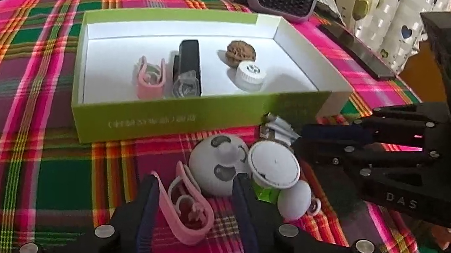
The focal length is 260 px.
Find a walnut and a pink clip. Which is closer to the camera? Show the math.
Walnut: pixel (240, 50), depth ~ 24.6 cm
Pink clip: pixel (151, 79), depth ~ 20.7 cm
Depths: 20.7 < 24.6
Answer: pink clip
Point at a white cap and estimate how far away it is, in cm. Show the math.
Position in the image: (249, 77)
Endpoints: (236, 70), (263, 82)
Size in pixels = sqrt((263 - 236)**2 + (82 - 70)**2) = 30 px
Real size ~ 2.7 cm
Distance from the camera = focal length * real size / size in pixels = 260 * 2.7 / 30 = 23.4 cm
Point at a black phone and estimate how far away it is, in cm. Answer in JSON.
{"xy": [357, 49], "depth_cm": 38.2}
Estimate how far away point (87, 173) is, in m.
0.154
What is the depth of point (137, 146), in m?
0.176
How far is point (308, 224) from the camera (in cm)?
15.1
